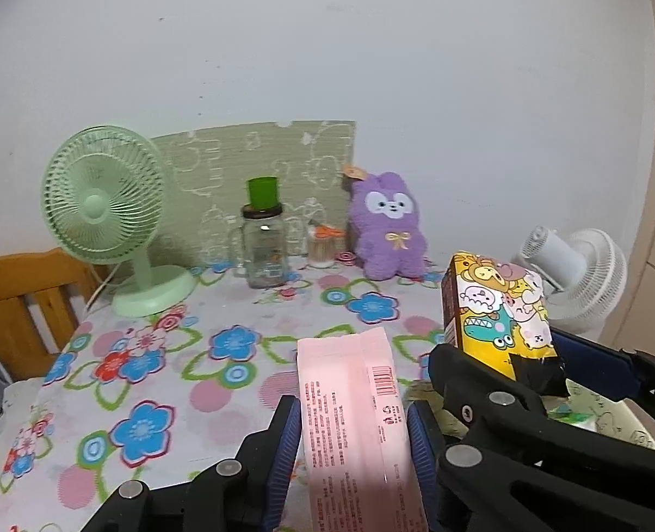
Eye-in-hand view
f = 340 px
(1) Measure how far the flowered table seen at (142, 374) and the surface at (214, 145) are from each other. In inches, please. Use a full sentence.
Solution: In the real scene, the flowered table seen at (142, 374) and the surface at (214, 145) are separated by 17.2 inches, point to point.
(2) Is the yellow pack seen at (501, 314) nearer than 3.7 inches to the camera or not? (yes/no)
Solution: No
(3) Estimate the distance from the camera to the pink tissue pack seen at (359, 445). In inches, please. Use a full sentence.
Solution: The camera sees the pink tissue pack seen at (359, 445) at a depth of 4.0 inches.
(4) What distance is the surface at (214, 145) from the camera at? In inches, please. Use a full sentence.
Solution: The camera is separated from the surface at (214, 145) by 23.7 inches.
